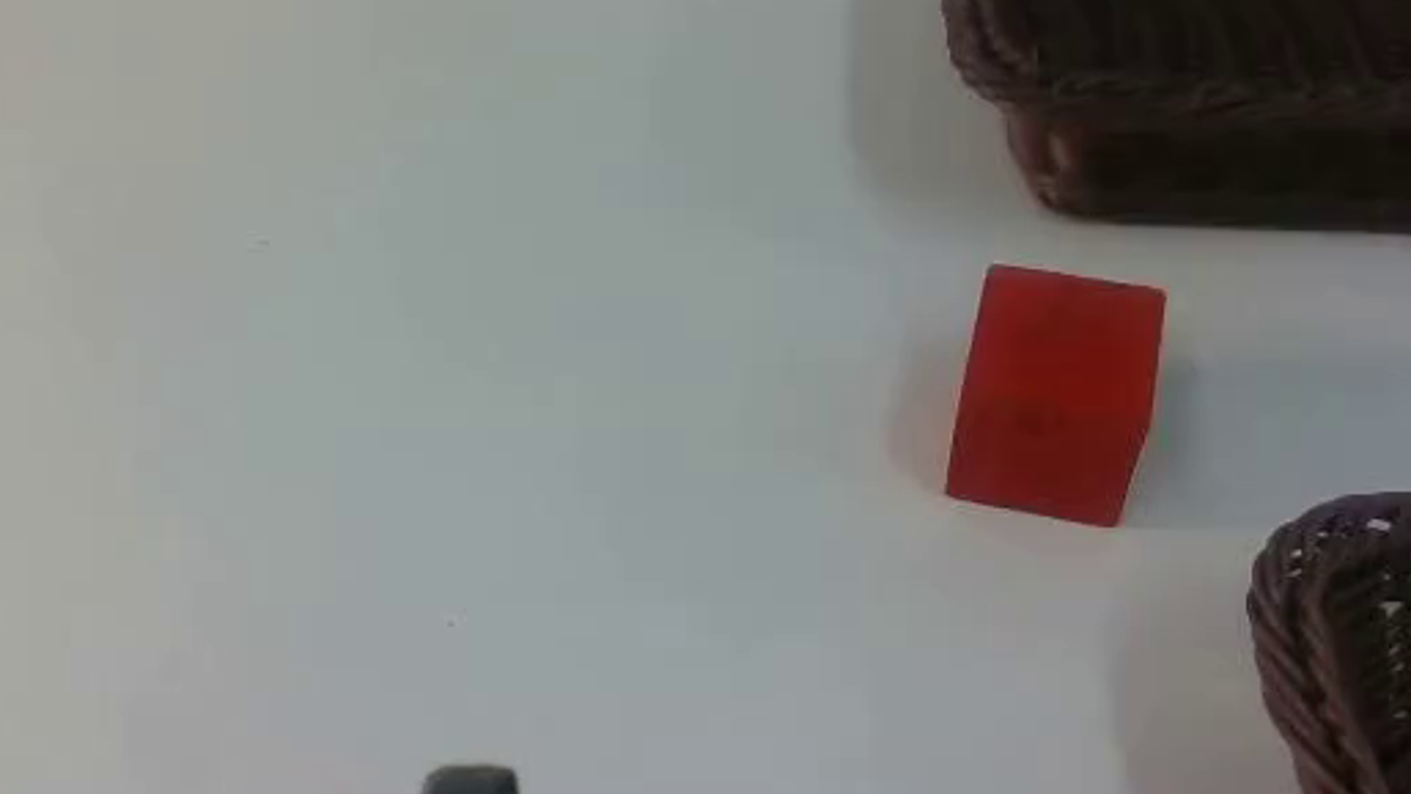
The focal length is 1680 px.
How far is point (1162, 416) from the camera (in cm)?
50.1
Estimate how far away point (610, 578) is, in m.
0.478
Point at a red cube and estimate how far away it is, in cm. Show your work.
Location: (1055, 394)
Edge pixels: (1038, 511), (1077, 275)
Apparent size = √((1077 - 1038)² + (511 - 275)²) = 239 px
Real size ≈ 6.7 cm
Distance = focal length × real size / apparent size = 1680 × 6.7 / 239 = 47.1 cm
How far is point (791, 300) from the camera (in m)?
0.542
